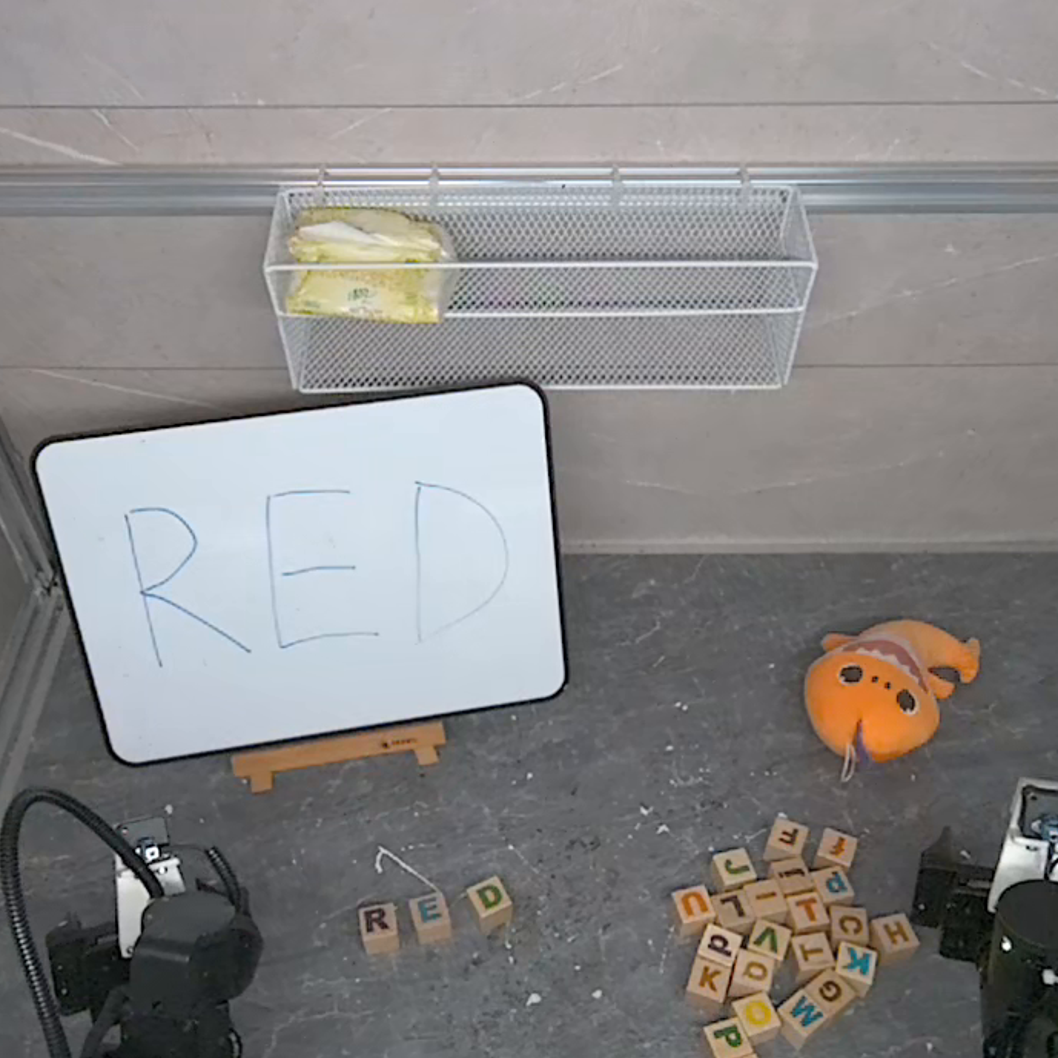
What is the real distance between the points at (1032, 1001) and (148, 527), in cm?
72.4
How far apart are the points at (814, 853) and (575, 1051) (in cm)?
26.6
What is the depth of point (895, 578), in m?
1.215
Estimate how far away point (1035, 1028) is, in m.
0.659
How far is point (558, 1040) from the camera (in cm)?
89.3
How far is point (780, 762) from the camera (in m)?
1.062
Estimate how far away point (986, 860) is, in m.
0.996
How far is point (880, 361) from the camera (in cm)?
108.7
